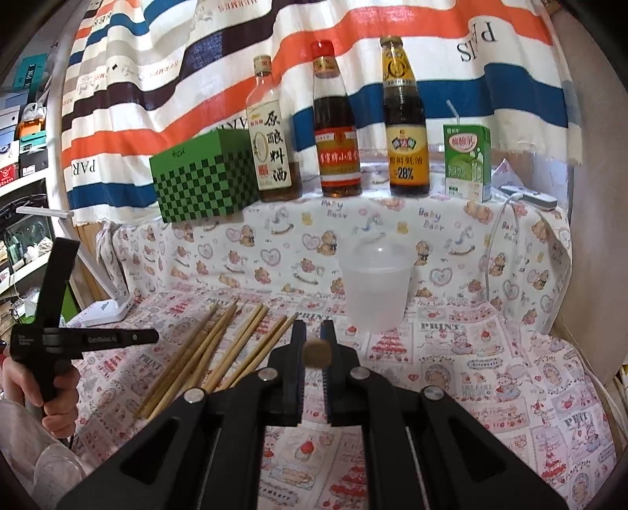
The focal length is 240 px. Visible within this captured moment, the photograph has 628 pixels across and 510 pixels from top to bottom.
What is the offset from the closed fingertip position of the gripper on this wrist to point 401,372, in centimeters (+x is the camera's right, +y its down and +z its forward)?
(9.0, 7.3, 8.7)

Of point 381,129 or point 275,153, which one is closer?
point 381,129

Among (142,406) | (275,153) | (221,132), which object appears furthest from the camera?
(275,153)

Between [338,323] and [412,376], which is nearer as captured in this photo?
[412,376]

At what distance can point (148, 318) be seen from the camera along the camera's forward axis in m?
0.350

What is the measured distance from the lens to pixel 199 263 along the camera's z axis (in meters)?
0.426

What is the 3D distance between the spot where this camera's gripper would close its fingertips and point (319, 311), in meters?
0.210

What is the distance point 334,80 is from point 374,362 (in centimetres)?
37.5

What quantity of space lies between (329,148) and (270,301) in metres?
0.249

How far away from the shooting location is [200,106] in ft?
1.141

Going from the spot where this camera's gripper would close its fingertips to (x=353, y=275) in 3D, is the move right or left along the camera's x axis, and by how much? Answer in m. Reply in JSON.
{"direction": "right", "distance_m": 0.043}

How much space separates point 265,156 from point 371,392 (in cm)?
35.4

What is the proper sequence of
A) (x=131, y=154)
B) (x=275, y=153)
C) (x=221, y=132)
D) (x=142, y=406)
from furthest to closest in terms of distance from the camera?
(x=131, y=154) > (x=275, y=153) > (x=221, y=132) > (x=142, y=406)

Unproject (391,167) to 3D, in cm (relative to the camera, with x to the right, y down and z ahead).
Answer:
(10.9, -13.3, 29.8)

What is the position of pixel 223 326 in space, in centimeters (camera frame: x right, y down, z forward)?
(-12.7, 8.8, 31.8)

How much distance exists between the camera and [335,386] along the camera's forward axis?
7.0 centimetres

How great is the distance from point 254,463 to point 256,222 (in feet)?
1.135

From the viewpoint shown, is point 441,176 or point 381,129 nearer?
point 381,129

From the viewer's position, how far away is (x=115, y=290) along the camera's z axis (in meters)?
0.371

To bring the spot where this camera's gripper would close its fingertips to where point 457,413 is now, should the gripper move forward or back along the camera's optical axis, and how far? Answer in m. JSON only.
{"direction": "back", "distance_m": 0.082}

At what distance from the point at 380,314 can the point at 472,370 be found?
0.420ft

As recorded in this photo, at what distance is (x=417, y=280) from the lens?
330 mm

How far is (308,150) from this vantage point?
1.158 ft

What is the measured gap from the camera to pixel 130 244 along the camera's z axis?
48.5 cm

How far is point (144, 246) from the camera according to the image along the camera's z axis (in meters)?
0.464

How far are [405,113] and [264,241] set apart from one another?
0.278 meters

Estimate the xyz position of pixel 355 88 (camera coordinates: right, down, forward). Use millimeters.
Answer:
(65, -268, 288)
